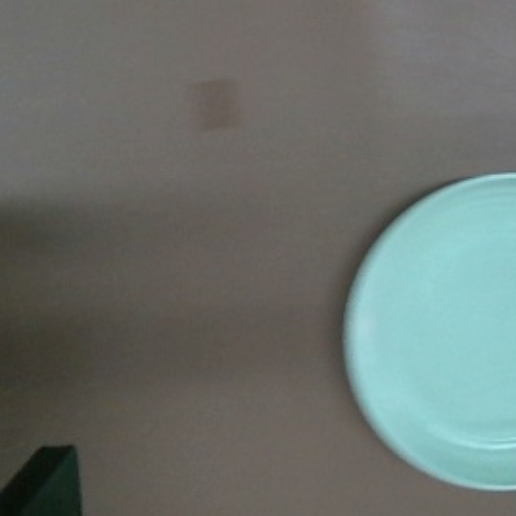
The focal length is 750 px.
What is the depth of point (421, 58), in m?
0.46
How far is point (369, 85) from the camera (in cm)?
46.1
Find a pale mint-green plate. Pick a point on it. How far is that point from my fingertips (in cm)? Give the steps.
Where the fingertips would meet: pixel (304, 459), depth ≈ 16.4 cm
Pale mint-green plate: pixel (509, 313), depth ≈ 47.1 cm
Ahead = object depth - fingertip depth = 47.1 - 16.4 = 30.7 cm
Right of the fingertips ≈ 11.0 cm
Down from the fingertips ≈ 2.3 cm
Total distance = √(ahead² + right² + down²) = √(30.7² + 11.0² + 2.3²) = 32.7 cm
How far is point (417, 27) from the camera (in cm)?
46.0
